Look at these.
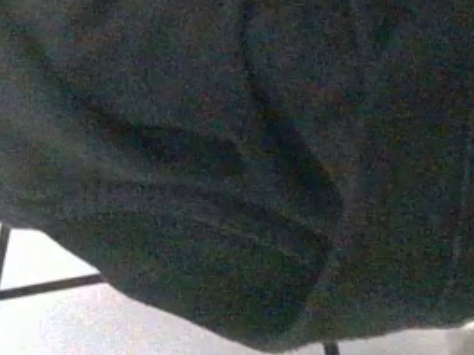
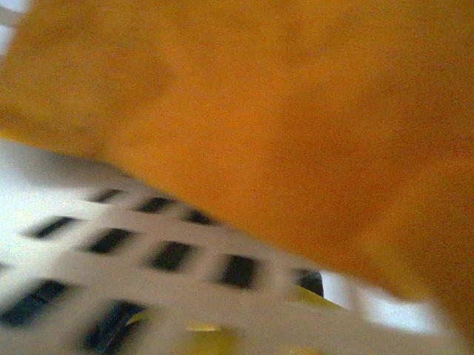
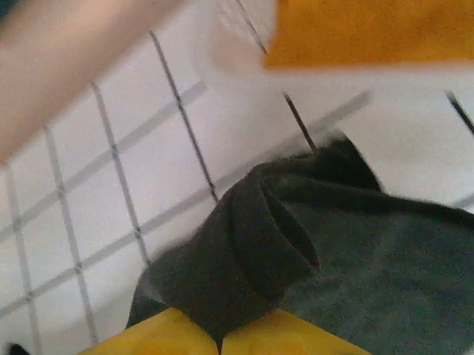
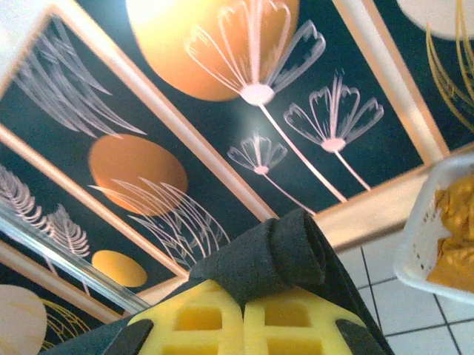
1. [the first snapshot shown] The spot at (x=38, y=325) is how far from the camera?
8.7 inches
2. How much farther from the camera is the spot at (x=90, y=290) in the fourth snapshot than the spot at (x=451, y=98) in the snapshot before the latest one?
24.8 inches
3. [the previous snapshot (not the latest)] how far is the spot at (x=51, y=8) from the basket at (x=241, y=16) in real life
8.8 inches
